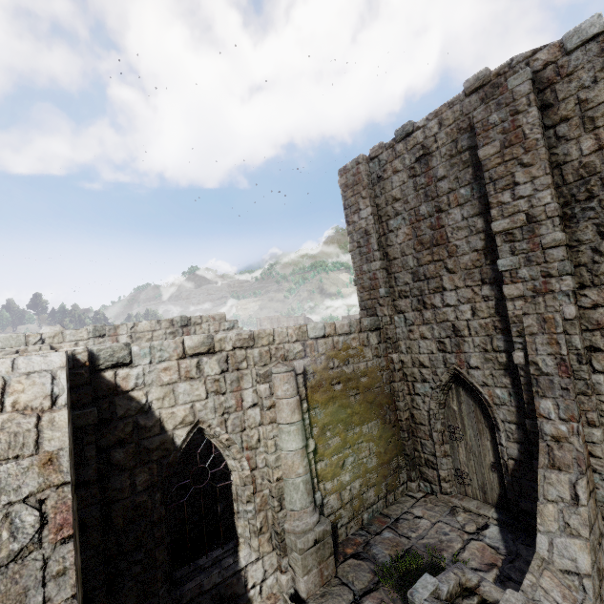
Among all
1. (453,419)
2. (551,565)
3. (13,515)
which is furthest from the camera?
(453,419)

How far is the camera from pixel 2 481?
298 centimetres

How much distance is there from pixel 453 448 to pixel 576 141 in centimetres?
887

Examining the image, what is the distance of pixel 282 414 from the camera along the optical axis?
7400 millimetres

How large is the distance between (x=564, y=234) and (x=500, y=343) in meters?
3.03

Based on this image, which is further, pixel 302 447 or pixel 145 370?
pixel 302 447

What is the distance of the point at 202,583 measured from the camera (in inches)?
246

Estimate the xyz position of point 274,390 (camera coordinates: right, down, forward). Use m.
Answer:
(-0.69, 2.20, 7.54)

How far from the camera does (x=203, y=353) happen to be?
6843 mm

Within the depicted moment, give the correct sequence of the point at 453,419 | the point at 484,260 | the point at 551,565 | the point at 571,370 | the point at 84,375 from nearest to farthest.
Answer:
the point at 84,375 → the point at 551,565 → the point at 571,370 → the point at 484,260 → the point at 453,419

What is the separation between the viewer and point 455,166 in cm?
891

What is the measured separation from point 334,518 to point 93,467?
6255 mm

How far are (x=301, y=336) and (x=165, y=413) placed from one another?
3.86m

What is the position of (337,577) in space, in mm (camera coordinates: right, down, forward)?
(824, 6495, 7196)

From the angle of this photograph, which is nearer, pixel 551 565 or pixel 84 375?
pixel 84 375

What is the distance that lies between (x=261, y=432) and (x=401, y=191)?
28.5ft

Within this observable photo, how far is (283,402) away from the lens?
292 inches

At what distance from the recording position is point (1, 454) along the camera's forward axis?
3.10 metres

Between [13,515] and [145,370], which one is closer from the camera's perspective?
[13,515]

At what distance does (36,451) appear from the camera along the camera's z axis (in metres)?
3.24

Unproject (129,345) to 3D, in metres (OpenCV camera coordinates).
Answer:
(-3.40, 0.87, 5.99)

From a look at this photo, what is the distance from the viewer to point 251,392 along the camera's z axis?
293 inches

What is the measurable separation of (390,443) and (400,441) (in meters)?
0.53
